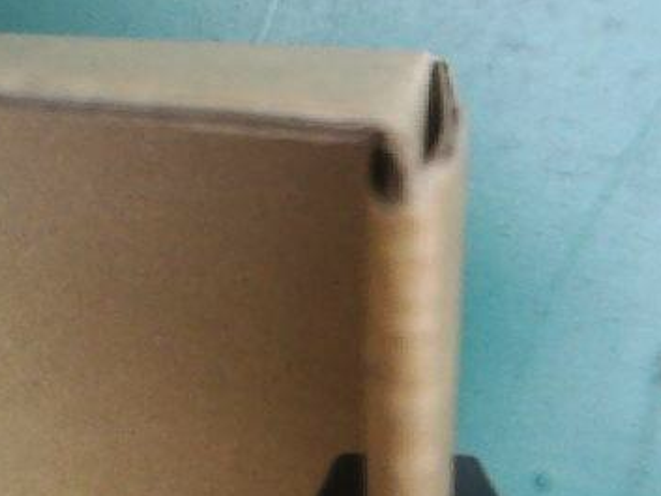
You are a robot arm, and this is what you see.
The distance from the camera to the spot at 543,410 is 20.2cm.
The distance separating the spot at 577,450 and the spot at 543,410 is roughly 1.2cm.
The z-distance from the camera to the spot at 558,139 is 19.2cm.
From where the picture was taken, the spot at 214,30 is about 19.3cm away.
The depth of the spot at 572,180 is 19.3cm.
